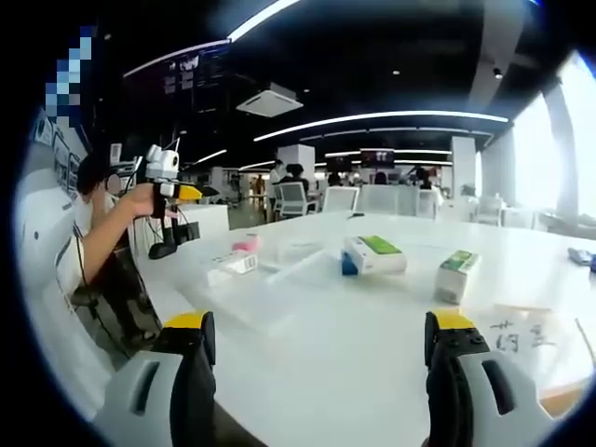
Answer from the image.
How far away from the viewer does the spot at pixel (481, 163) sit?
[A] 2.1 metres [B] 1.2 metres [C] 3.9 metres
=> [C] 3.9 metres
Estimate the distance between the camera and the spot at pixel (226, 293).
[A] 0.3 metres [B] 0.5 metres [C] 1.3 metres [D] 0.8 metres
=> [A] 0.3 metres
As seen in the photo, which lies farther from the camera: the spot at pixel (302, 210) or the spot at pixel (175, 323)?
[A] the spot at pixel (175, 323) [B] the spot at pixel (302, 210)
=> [B] the spot at pixel (302, 210)
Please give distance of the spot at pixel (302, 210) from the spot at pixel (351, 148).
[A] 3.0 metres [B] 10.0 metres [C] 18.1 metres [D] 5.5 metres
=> [A] 3.0 metres
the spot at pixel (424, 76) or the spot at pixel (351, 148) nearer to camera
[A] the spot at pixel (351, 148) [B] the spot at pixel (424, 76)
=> [B] the spot at pixel (424, 76)
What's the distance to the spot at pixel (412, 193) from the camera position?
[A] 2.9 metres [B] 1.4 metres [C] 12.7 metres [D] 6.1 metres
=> [B] 1.4 metres
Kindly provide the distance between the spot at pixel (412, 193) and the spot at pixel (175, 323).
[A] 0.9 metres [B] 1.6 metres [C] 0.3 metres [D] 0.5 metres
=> [B] 1.6 metres
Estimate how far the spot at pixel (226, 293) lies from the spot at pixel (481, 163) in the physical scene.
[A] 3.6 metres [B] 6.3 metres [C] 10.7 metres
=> [B] 6.3 metres
